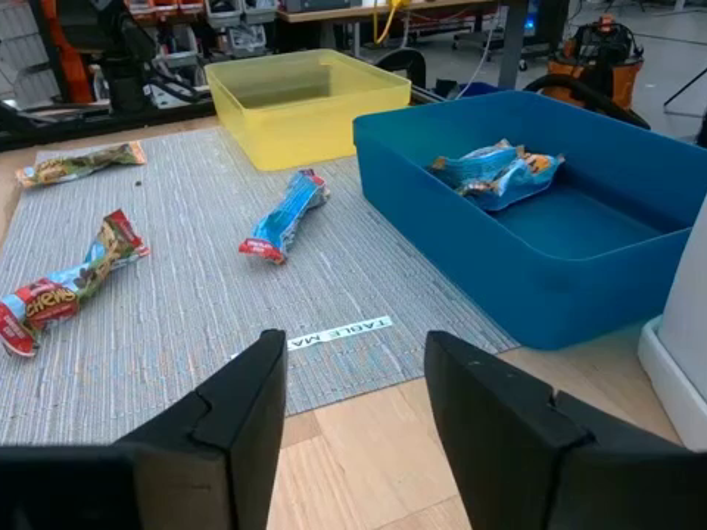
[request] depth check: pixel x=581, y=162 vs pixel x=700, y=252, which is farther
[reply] I'd go with pixel x=581, y=162.
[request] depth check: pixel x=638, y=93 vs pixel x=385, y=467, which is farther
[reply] I'd go with pixel x=638, y=93.
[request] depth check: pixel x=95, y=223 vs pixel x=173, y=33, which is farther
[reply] I'd go with pixel x=173, y=33.
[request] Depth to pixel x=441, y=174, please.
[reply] Around 43.7 cm.
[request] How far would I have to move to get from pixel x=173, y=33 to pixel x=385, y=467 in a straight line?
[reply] ~242.3 cm
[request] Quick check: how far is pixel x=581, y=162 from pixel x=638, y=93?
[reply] ~361.1 cm
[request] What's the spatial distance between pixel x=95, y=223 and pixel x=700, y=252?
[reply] About 42.8 cm apart.
